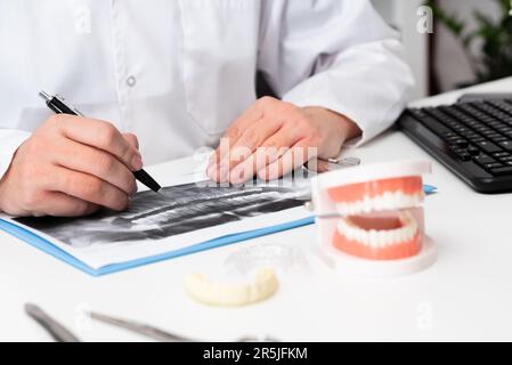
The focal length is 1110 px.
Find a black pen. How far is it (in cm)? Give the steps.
Position in the image: (73, 111)
Edge pixels: (41, 91), (159, 189)
Size in pixels = √((159 − 41)² + (189 − 91)²) = 153 px
Physical size ≈ 12.8 cm
Distance from the camera = focal length × physical size ÷ size in pixels = 1110 × 12.8 ÷ 153 = 92.9 cm
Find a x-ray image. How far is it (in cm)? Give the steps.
Position in the image: (167, 213)
Edge pixels: (16, 220), (297, 195)
Size in pixels = √((297 − 16)² + (220 − 195)²) = 282 px
Physical size ≈ 22.0 cm
Distance from the camera = focal length × physical size ÷ size in pixels = 1110 × 22.0 ÷ 282 = 86.6 cm
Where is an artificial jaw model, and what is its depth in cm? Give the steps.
Position in the image: (372, 212)
Edge pixels: (317, 222), (422, 202)
Size in pixels = √((422 − 317)² + (222 − 202)²) = 107 px
Physical size ≈ 7.0 cm
Distance from the camera = focal length × physical size ÷ size in pixels = 1110 × 7.0 ÷ 107 = 72.6 cm
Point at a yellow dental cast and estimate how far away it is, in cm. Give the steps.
Position in the image: (232, 290)
Edge pixels: (187, 292), (277, 288)
Size in pixels = √((277 − 187)² + (292 − 288)²) = 90 px
Physical size ≈ 5.7 cm
Distance from the camera = focal length × physical size ÷ size in pixels = 1110 × 5.7 ÷ 90 = 70.3 cm
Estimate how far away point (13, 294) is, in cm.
74.1
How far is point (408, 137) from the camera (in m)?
1.111
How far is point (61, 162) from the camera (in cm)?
86.4
